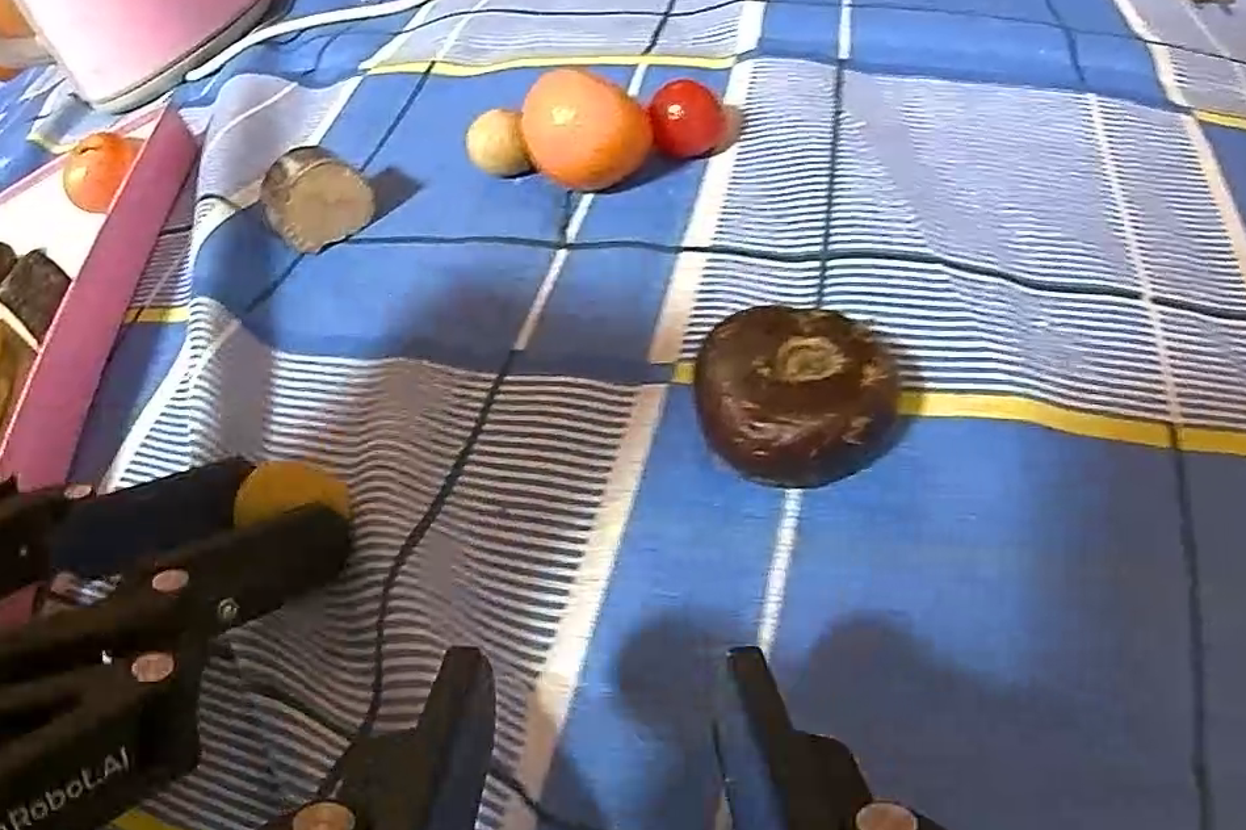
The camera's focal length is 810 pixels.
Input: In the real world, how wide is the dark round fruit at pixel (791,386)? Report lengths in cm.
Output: 4.3 centimeters
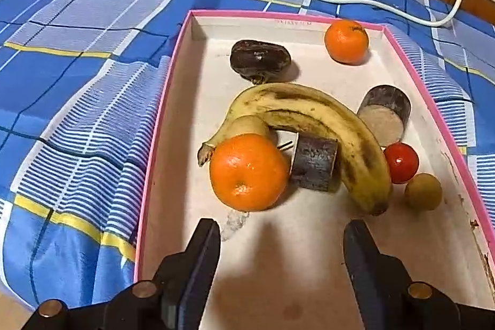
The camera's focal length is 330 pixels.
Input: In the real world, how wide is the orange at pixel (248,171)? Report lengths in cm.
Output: 4.0 centimeters
